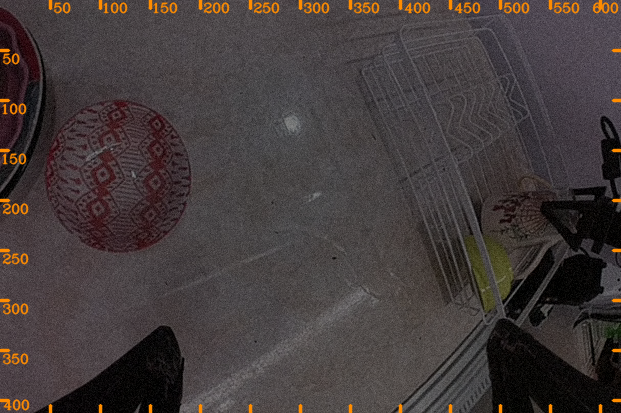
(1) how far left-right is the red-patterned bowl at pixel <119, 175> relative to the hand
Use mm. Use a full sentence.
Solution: The lateral shift required before the jaws line up with the red-patterned bowl at pixel <119, 175> is 183 millimetres to the left.
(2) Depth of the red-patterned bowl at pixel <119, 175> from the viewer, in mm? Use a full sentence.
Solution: The red-patterned bowl at pixel <119, 175> lies at roughly 280 millimetres from the camera.
